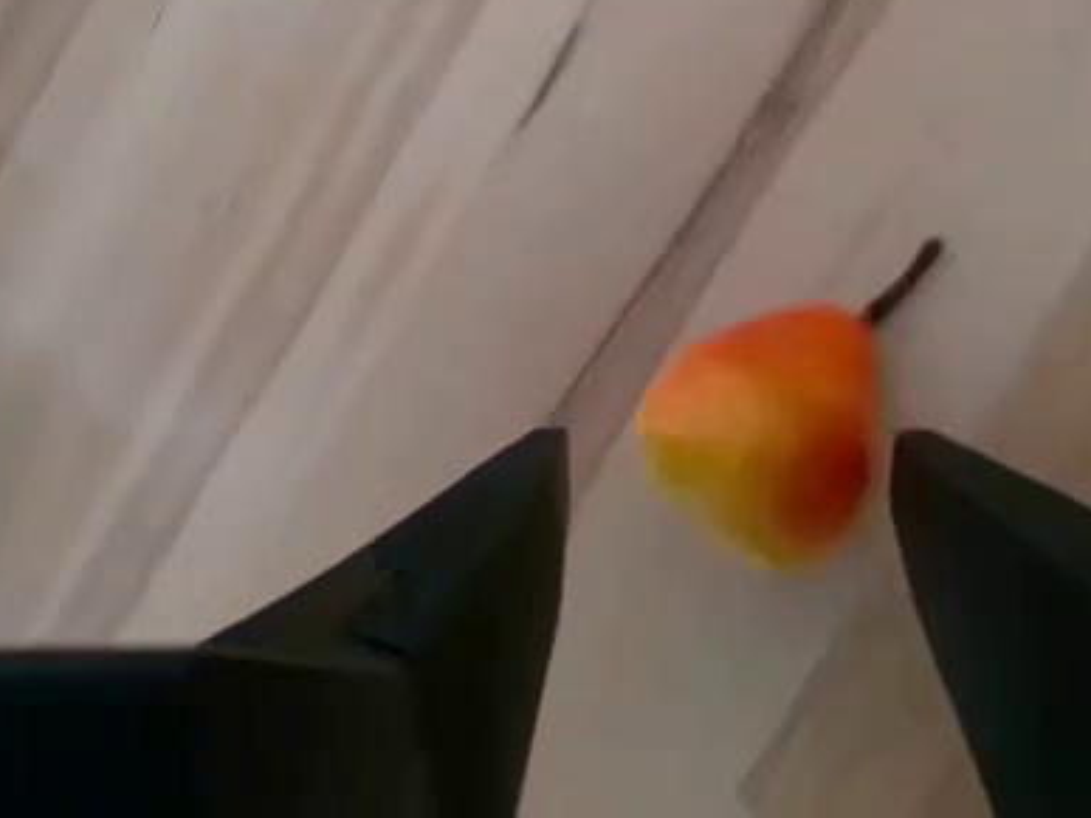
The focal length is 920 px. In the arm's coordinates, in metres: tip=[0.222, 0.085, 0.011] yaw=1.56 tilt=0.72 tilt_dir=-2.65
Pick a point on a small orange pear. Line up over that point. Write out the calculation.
Small orange pear: at (765, 424)
Spot straight below the gripper: (744, 479)
Error right in the picture ≈ 0.003 m
Error up in the picture ≈ 0.007 m
Picture right, in the arm's axes = (cos(yaw), sin(yaw)) = (cos(1.56), sin(1.56)) = (0.011, 1.000)
Picture up, in the arm's axes = (-sin(yaw), cos(yaw)) = (-1.000, 0.011)
Move = error right × picture right + error up × picture up = 0.003 × (0.011, 1.000) + 0.007 × (-1.000, 0.011) = (-0.007, 0.003) m
Target = tip + move = (0.222, 0.085) + (-0.007, 0.003) = (0.215, 0.088) m
Distance to move = √((-0.007)² + 0.003²) = 0.008 m
Lined up to begin with (within 0.02 m)? 0.008 < 0.02, so yes
